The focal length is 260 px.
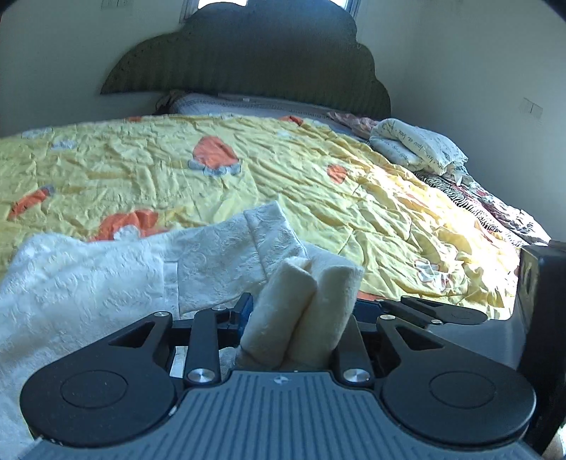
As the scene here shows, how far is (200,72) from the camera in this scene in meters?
1.17

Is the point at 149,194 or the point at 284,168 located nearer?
the point at 149,194

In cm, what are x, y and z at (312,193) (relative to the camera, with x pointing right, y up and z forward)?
(5.7, 7.5, 44.2)

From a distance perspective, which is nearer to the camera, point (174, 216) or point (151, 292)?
point (151, 292)

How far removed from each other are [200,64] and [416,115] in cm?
173.2

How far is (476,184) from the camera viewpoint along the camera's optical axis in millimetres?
1058

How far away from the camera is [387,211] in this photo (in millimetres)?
448

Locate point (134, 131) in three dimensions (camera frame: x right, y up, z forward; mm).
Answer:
(-346, 255, 526)

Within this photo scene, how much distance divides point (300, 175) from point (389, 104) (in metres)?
1.98

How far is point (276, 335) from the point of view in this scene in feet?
0.24

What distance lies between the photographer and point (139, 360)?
0.199ft

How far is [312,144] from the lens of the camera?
2.203 feet

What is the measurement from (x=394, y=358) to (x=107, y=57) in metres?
1.55

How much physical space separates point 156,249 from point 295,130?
666 millimetres

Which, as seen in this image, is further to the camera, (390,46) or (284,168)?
(390,46)

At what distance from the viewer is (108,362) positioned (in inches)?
2.25

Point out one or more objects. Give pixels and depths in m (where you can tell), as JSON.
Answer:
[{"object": "dark scalloped headboard", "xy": [248, 52], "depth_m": 1.212}, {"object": "cream textured pants", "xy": [105, 276]}, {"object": "folded printed blanket", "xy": [416, 144], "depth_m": 0.867}, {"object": "yellow bedspread", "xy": [319, 170], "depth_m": 0.543}]

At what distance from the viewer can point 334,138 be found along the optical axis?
2.440 feet
